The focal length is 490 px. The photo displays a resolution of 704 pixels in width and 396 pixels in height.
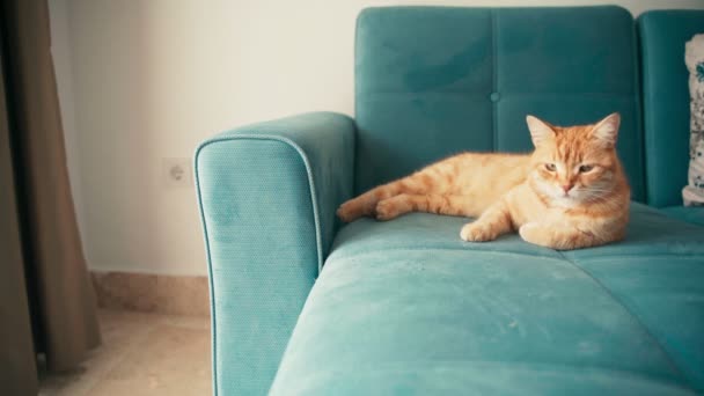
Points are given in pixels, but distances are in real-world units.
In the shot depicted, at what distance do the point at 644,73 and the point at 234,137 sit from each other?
1.27 metres

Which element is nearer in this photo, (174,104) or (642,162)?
(642,162)

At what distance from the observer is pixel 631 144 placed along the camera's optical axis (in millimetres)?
1437

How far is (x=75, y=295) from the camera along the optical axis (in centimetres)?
133

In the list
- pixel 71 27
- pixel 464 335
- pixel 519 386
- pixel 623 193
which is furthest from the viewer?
pixel 71 27

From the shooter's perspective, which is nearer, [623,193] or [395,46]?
[623,193]

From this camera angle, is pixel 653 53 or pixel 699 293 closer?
pixel 699 293

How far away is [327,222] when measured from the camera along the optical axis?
103 cm

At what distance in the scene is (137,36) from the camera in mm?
1698

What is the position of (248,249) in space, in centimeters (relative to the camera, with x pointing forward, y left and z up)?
(94, 20, -10)

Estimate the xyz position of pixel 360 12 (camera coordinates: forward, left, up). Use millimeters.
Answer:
(1528, -27, 577)

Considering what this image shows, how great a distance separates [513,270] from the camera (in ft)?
2.61

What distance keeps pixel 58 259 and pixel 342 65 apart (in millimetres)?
1043

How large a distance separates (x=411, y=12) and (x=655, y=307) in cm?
109

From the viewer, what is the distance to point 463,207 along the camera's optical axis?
1276mm

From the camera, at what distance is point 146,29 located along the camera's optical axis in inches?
66.6

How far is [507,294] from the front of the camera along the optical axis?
0.69 m

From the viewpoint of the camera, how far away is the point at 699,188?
1335 millimetres

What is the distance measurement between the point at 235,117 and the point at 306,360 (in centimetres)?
131

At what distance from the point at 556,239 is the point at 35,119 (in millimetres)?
1228

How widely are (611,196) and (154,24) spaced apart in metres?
1.51

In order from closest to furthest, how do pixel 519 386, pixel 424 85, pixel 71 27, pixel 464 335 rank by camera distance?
1. pixel 519 386
2. pixel 464 335
3. pixel 424 85
4. pixel 71 27

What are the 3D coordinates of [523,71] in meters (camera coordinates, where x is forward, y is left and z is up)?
(1.44, -0.50, 0.37)
